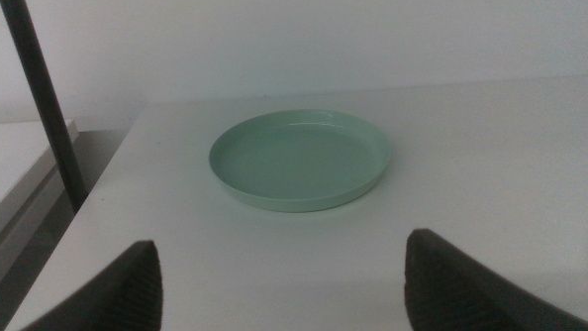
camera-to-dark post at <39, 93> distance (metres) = 0.40
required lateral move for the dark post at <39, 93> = left
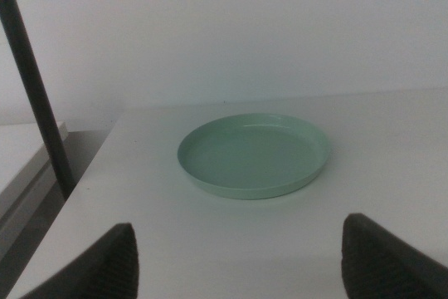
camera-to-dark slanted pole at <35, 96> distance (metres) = 0.40
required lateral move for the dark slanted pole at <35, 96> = left
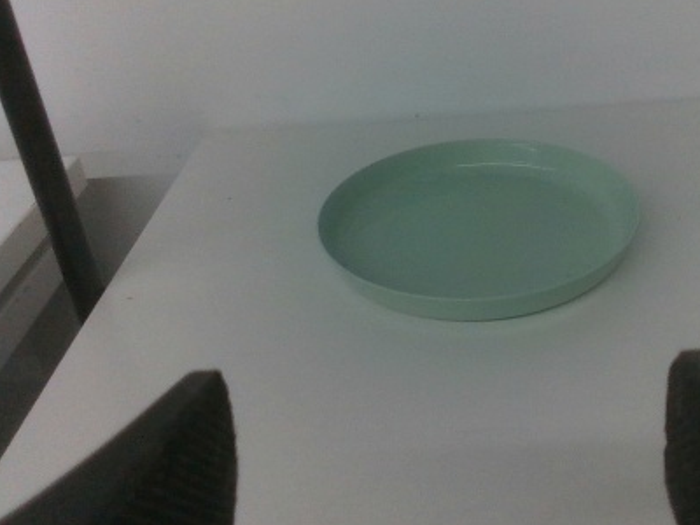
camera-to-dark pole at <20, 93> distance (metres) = 0.40
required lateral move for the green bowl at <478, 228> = right
